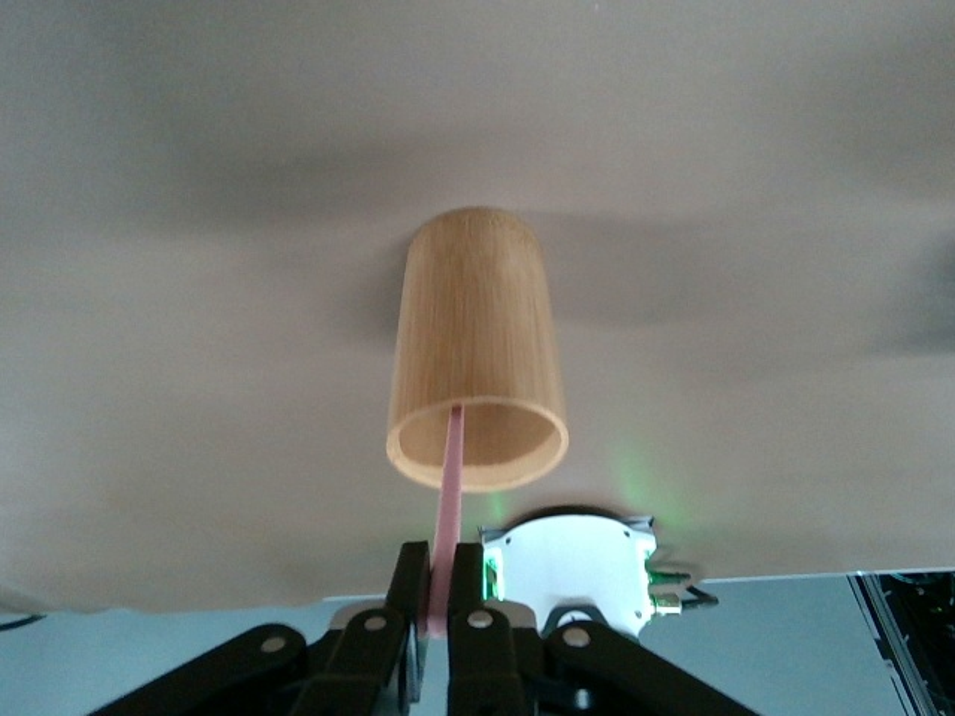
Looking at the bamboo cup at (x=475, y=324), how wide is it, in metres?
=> 0.075 m.
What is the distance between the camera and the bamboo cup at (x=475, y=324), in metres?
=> 0.257 m.
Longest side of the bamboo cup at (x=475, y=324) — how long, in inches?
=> 5.9 in.
